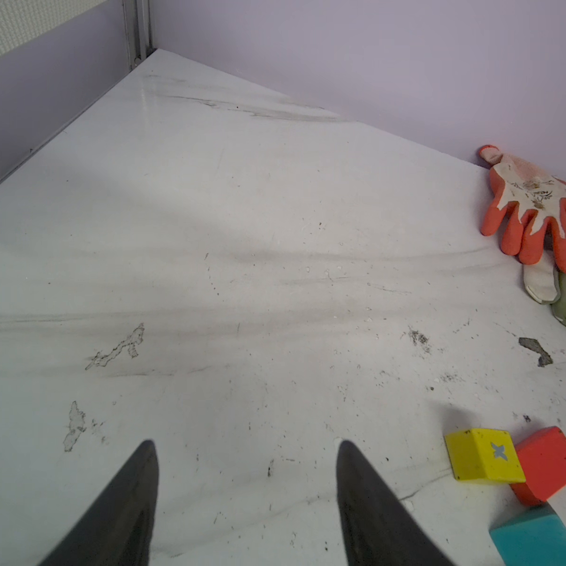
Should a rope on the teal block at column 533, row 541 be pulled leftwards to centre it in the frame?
yes

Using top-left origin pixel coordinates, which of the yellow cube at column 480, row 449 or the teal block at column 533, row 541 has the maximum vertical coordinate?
the teal block

